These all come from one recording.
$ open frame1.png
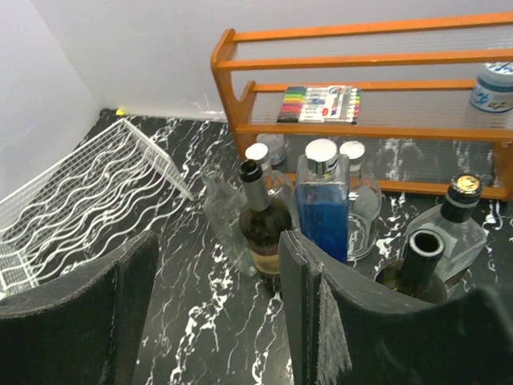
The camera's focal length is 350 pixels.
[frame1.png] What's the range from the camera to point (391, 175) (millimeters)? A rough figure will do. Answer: 722 mm from the camera.
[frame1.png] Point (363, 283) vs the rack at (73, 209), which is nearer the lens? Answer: Point (363, 283) is the nearer one.
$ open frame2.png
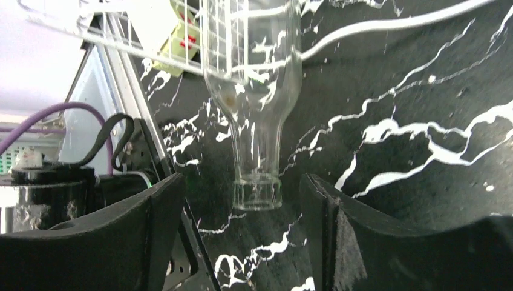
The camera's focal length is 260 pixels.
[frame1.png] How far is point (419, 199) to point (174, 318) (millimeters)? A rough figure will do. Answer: About 505 mm, straight-line.
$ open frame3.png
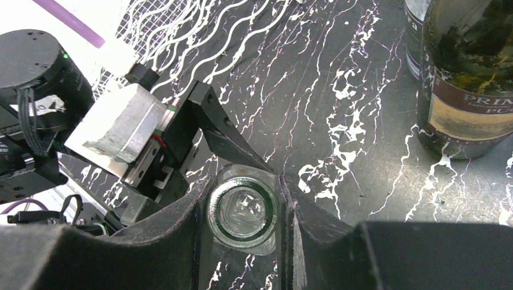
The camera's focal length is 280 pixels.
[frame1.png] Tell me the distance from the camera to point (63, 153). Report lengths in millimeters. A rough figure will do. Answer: I'd say 1002 mm.
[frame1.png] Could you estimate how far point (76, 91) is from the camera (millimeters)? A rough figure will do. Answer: Approximately 1011 mm.
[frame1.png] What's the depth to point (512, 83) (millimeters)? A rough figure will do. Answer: 528 mm from the camera.
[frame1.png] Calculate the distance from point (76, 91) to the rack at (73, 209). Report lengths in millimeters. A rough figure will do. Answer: I'd say 396 mm.
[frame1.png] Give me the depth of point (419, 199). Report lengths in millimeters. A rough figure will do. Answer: The depth is 674 mm.
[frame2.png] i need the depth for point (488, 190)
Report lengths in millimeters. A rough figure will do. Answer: 126 mm, roughly.
